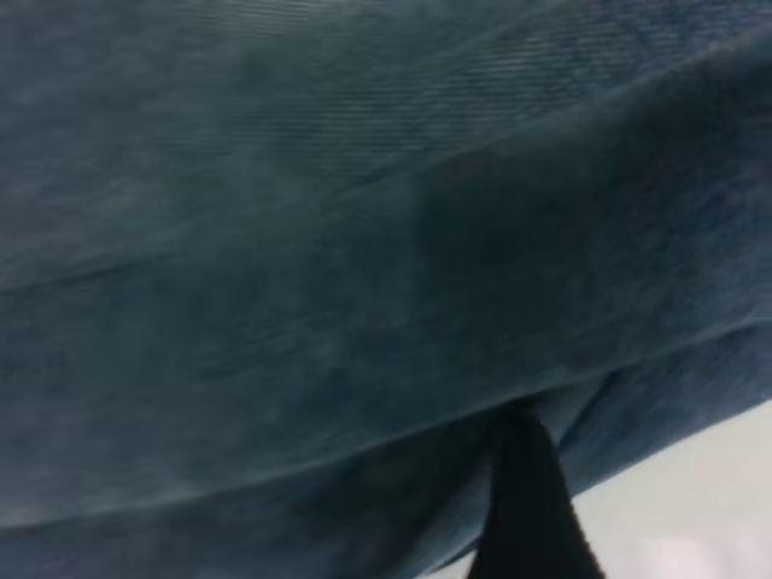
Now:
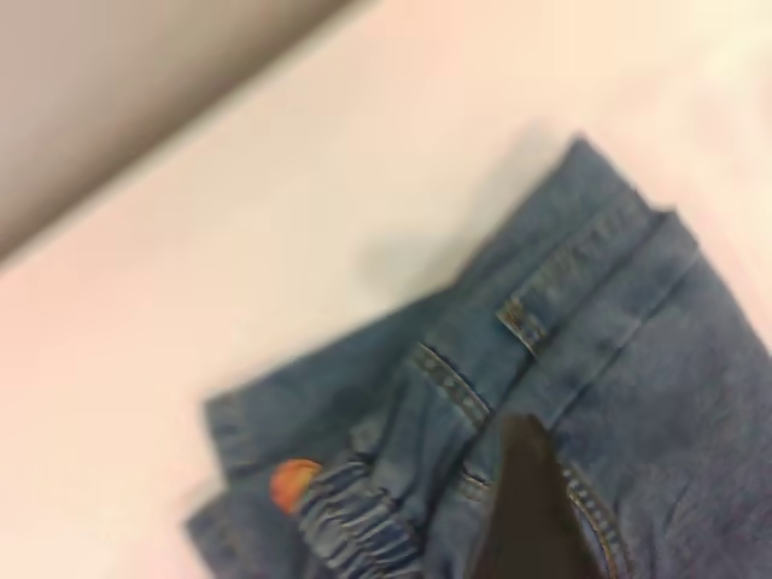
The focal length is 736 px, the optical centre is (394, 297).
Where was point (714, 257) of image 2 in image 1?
out of view
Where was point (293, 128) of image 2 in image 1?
out of view
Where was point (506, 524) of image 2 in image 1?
on the gripper
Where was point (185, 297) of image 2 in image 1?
out of view
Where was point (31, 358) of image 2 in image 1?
out of view
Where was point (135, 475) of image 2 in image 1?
out of view
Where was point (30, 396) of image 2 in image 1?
out of view
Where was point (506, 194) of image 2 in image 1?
out of view
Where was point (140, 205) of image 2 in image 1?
out of view
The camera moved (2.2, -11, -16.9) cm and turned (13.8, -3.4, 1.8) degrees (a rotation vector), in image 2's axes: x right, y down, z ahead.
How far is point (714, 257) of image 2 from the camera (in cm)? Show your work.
In image 1: out of view, so can't triangulate
Depth ≈ 34.5 cm
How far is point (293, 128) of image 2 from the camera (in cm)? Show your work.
In image 1: out of view, so can't triangulate
Depth ≈ 38.0 cm
